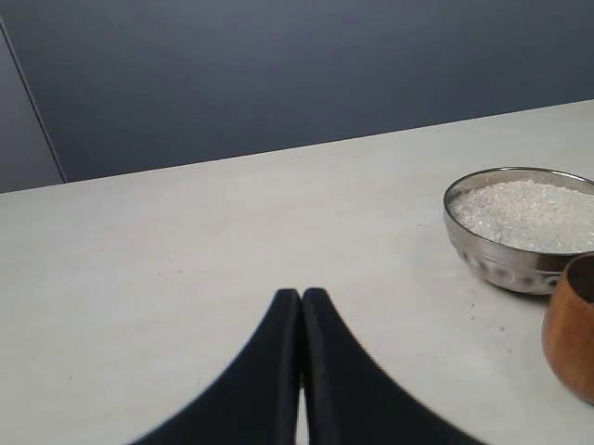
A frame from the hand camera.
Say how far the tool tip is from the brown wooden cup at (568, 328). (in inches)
Around 9 in to the brown wooden cup at (568, 328).
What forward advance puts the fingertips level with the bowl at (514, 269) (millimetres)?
198 mm from the fingertips.
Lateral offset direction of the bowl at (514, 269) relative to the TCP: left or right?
Looks like right.
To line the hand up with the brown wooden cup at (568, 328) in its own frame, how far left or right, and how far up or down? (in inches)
Aligning the claw with the brown wooden cup at (568, 328) in the gripper frame takes 6 in to the right and 4 in down.
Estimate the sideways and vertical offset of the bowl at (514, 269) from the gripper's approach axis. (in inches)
To center the bowl at (514, 269) on the tool axis, the gripper moves 6 in to the right and 4 in down.
